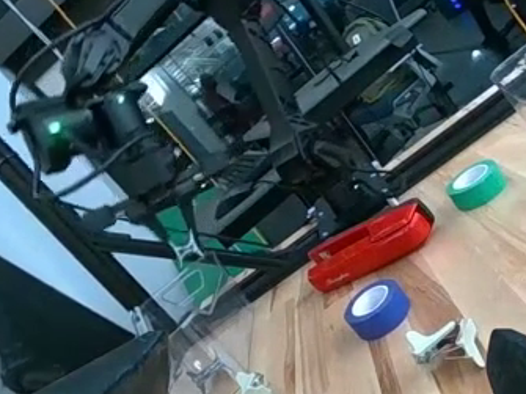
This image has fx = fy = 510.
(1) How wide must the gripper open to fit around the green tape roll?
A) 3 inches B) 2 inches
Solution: B
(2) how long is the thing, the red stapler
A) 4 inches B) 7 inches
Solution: B
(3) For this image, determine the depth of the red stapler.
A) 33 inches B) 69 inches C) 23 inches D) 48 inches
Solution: C
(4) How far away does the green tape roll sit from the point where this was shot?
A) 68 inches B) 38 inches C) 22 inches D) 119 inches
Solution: C
